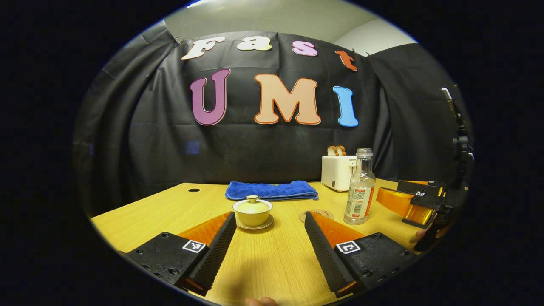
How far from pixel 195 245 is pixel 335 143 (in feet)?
2.429

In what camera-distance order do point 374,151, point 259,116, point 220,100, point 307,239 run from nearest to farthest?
1. point 307,239
2. point 220,100
3. point 259,116
4. point 374,151

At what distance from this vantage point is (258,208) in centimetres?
24.8

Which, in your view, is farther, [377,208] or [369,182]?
[377,208]

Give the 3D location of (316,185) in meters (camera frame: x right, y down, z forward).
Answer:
(0.201, 0.165, 0.632)

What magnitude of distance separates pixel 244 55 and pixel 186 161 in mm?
741

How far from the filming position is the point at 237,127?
608 mm

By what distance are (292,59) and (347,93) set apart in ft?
1.285

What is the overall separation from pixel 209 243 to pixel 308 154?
0.640 metres

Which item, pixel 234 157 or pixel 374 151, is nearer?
pixel 234 157

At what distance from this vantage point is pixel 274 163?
662 mm

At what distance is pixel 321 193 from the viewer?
51.7 cm

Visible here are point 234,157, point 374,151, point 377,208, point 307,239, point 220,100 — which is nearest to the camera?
point 307,239

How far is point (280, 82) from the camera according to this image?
1.898 feet

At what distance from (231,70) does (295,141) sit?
0.540 m

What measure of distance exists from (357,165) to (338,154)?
1.060ft

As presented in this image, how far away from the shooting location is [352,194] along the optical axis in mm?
235

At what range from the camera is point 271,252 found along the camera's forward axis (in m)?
0.172

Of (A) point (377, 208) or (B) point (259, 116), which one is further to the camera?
(B) point (259, 116)

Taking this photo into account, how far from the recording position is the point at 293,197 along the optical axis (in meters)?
0.448

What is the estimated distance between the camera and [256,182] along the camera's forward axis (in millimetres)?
673

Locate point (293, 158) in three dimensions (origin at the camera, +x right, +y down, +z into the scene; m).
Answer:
(0.086, 0.013, 0.665)

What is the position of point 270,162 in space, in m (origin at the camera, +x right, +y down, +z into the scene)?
(-0.025, 0.036, 0.658)
